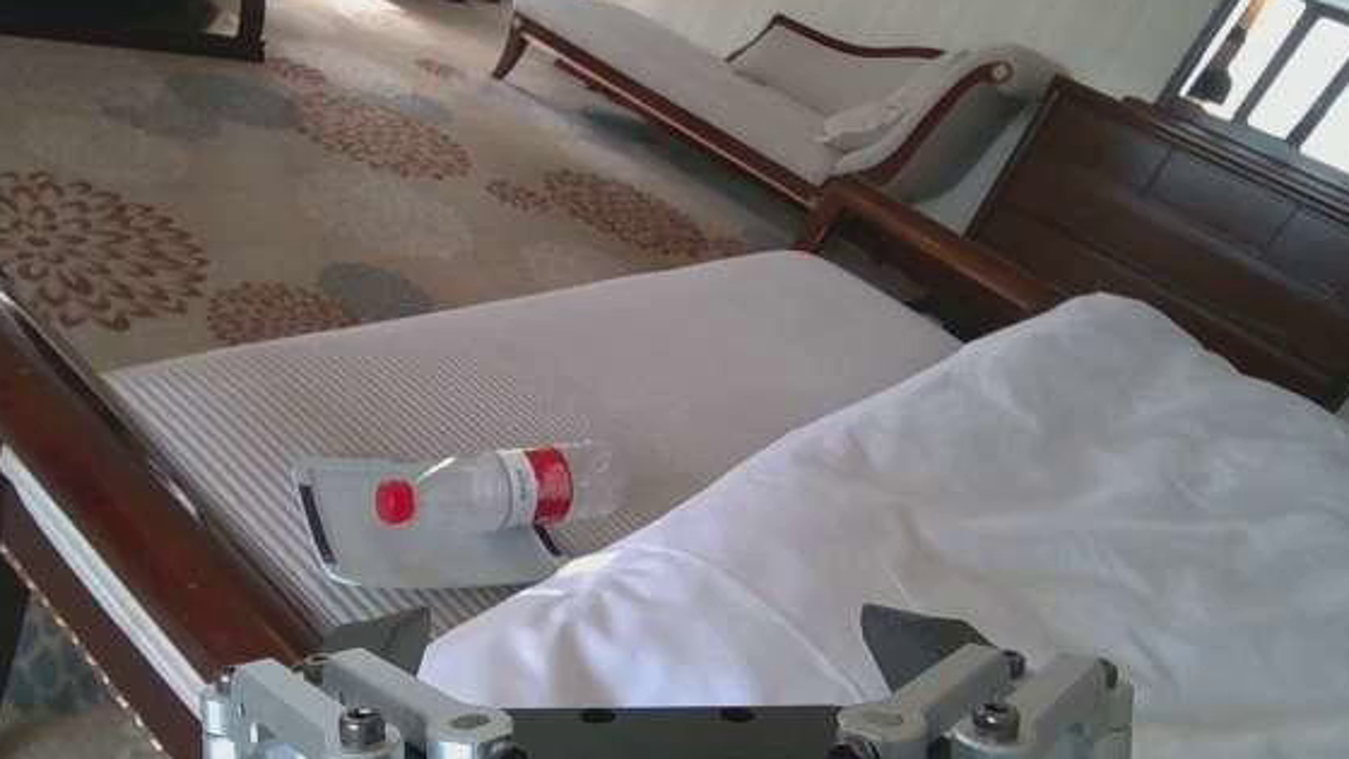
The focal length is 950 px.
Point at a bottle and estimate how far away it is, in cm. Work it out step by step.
Position in the image: (569, 480)
Opposite edges: (494, 452), (501, 529)
Apparent span = √((501 - 494)² + (529 - 452)²) = 77 px
Actual span ≈ 5.9 cm
Distance = focal length · actual span / apparent span = 950 · 5.9 / 77 = 72.8 cm
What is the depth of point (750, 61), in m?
3.79
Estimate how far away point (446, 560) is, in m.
0.70
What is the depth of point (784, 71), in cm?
370.7
